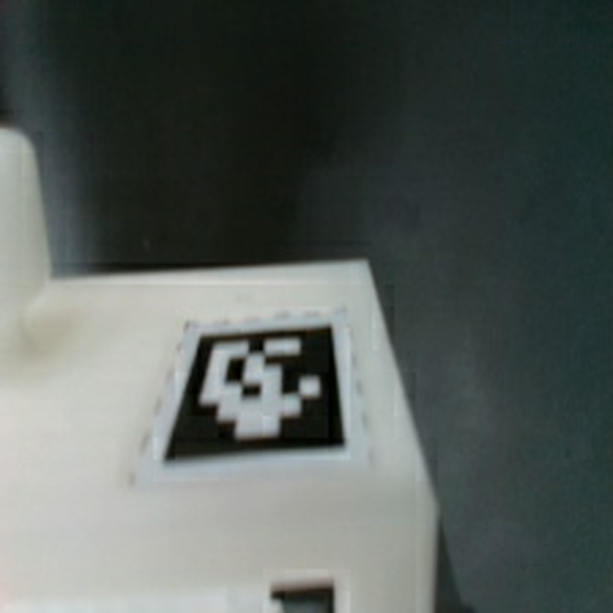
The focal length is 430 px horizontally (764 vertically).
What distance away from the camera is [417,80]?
4.44 inches

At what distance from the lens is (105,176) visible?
4.65 inches

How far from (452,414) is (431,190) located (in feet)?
0.140

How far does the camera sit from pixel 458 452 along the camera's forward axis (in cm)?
14.0

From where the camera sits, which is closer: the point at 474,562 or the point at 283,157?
the point at 283,157

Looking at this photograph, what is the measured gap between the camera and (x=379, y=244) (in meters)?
0.123

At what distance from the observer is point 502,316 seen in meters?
0.129

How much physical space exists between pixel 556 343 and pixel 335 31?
0.085 m

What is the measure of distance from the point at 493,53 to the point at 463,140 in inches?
0.55

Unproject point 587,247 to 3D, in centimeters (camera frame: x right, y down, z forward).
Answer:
(7.9, -0.9, 12.4)

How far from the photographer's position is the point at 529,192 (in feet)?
0.394

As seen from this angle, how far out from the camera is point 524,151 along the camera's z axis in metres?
0.117

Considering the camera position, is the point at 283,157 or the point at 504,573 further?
the point at 504,573

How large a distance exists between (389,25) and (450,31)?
15 mm

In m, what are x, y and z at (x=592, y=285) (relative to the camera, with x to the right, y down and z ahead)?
(0.082, -0.003, 0.127)

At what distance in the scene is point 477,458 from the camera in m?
0.141

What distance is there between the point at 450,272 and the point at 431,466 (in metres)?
0.039

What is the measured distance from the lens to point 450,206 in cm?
12.1

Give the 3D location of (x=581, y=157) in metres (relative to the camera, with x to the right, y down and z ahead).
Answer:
(0.074, -0.022, 0.118)

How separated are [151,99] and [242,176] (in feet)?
0.084

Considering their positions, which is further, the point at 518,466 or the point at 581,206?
the point at 518,466
